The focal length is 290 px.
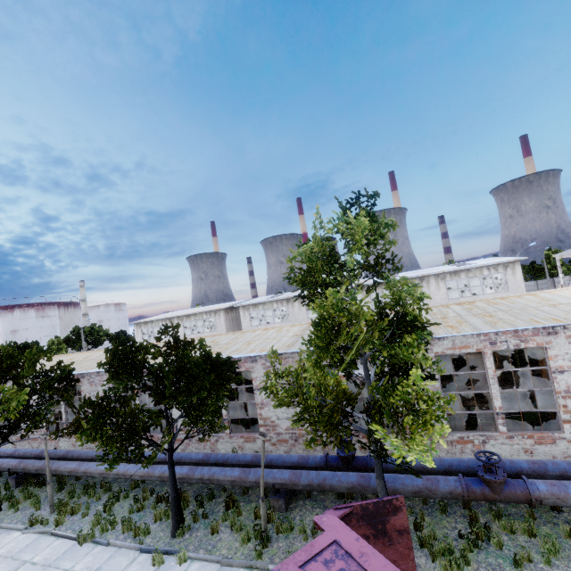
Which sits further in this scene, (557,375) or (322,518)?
(557,375)

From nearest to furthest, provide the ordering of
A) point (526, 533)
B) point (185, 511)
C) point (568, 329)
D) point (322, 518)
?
point (322, 518) < point (526, 533) < point (568, 329) < point (185, 511)

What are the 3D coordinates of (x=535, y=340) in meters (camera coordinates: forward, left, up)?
(10.50, -9.20, -2.02)

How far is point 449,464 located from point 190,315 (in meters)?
37.9

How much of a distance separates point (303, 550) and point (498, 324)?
10939mm

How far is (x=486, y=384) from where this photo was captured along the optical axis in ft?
60.7

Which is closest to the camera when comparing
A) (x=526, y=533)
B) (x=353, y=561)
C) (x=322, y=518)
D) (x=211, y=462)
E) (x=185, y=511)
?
(x=353, y=561)

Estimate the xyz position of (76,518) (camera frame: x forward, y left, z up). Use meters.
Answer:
(11.58, 8.48, -9.46)

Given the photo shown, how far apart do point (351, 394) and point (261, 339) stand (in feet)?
32.8

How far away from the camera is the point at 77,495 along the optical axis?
13258 millimetres

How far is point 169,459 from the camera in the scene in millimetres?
10117

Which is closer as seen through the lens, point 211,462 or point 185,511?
point 185,511

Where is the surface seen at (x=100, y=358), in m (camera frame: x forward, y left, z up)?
(21.44, 13.90, -5.46)

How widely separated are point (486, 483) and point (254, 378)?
9.47m

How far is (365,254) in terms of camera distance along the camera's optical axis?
8.17 m

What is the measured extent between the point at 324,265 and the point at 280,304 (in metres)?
30.1

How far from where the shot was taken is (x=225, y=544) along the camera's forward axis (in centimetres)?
910

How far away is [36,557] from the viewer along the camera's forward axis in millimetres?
9844

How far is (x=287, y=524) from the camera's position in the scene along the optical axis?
9.16 metres

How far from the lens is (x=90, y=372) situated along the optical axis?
698 inches

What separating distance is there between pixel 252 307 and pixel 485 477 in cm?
3231

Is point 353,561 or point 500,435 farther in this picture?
point 500,435

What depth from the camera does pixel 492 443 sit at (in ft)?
35.8
